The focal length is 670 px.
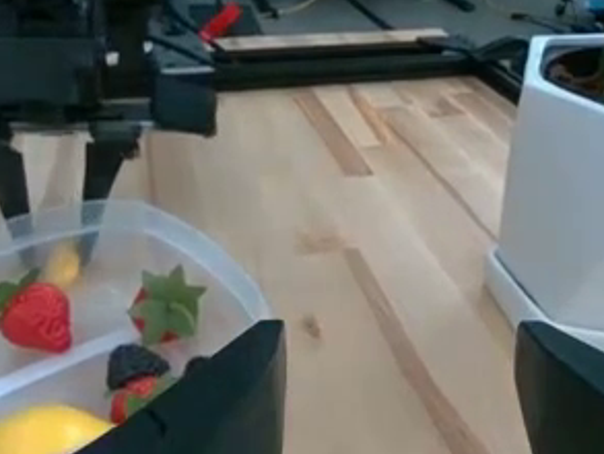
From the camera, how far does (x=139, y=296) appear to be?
34.0 cm

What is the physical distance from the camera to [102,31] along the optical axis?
349 millimetres

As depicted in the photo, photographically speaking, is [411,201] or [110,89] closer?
[110,89]

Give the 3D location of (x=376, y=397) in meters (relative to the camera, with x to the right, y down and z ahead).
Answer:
(0.036, 0.081, 0.318)

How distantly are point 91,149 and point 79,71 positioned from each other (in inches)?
2.44

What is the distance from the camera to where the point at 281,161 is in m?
0.529

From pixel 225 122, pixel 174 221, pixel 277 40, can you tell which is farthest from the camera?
pixel 277 40

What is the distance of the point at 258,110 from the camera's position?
0.613m

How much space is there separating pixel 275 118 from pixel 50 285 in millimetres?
303

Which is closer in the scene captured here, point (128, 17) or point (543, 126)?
point (543, 126)

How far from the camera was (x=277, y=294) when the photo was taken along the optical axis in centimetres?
38.6

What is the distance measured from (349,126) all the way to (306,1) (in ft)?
10.963

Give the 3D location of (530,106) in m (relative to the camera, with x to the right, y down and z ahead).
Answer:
(0.105, -0.055, 0.300)

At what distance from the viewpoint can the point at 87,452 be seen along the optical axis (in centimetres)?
6.6

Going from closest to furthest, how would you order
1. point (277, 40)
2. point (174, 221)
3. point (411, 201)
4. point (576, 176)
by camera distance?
1. point (576, 176)
2. point (174, 221)
3. point (411, 201)
4. point (277, 40)

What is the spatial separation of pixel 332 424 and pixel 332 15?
11.127 ft

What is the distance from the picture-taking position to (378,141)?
1.838ft

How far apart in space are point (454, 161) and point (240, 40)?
325mm

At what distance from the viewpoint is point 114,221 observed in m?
0.366

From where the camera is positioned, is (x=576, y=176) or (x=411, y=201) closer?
(x=576, y=176)

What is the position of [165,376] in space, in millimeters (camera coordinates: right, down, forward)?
(-57, 64, 292)

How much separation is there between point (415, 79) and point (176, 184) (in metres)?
0.310

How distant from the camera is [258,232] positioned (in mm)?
443
